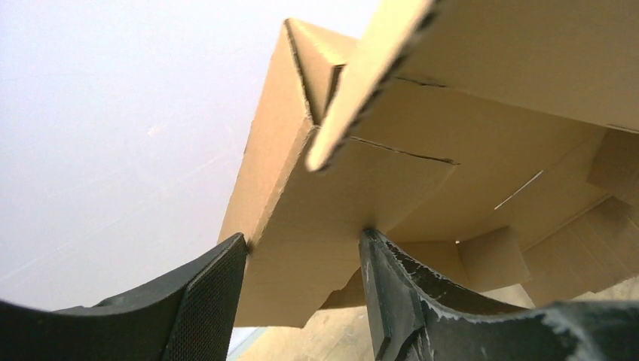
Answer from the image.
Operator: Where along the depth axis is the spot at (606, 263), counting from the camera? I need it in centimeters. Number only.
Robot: 31.9
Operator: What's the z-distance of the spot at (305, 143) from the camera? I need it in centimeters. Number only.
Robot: 10.4
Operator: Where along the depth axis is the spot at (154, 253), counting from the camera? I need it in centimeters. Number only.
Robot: 39.3
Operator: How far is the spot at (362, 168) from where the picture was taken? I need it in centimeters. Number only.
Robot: 11.6
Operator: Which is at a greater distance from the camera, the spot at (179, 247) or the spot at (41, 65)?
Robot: spot at (179, 247)
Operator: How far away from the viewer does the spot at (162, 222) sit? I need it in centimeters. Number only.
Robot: 39.7
